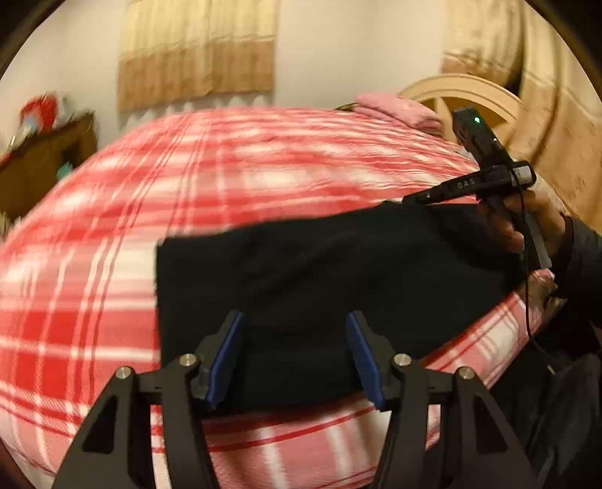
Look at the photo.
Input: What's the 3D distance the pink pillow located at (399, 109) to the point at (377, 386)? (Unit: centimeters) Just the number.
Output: 156.5
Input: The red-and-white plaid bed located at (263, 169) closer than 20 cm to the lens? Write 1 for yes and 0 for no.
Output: 0
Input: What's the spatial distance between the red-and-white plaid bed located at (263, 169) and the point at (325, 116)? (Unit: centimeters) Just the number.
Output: 90.1
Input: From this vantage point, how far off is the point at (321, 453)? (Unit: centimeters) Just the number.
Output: 8.3
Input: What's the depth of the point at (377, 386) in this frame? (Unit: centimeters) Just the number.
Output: 6.6
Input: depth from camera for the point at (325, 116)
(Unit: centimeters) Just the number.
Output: 101.7
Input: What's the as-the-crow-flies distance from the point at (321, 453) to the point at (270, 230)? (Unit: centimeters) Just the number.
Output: 16.3
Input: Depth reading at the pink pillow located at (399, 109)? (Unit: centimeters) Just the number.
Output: 112.2
